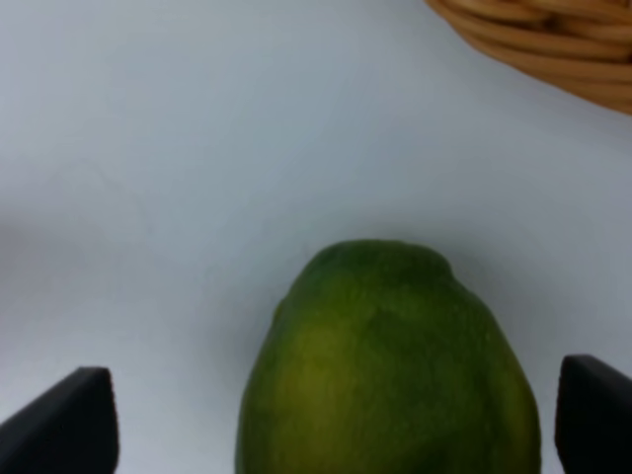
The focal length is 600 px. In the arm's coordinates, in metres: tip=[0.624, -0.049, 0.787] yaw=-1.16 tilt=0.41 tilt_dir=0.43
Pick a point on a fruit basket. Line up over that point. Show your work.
Fruit basket: at (569, 43)
Spot straight below the gripper: (332, 388)
Offset right in the picture ≈ 0.047 m
Offset up in the picture ≈ 0.068 m
Picture right, in the arm's axes = (cos(yaw), sin(yaw)) = (cos(-1.16), sin(-1.16)) = (0.399, -0.917)
Picture up, in the arm's axes = (-sin(yaw), cos(yaw)) = (0.917, 0.399)
Move = offset right × picture right + offset up × picture up = 0.047 × (0.399, -0.917) + 0.068 × (0.917, 0.399) = (0.081, -0.016) m
Target = tip + move = (0.624, -0.049) + (0.081, -0.016) = (0.705, -0.065) m
Distance to move = √(0.081² + (-0.016)²) = 0.083 m
Lined up before moving (within 0.02 m)? 0.083 ≥ 0.02, so no
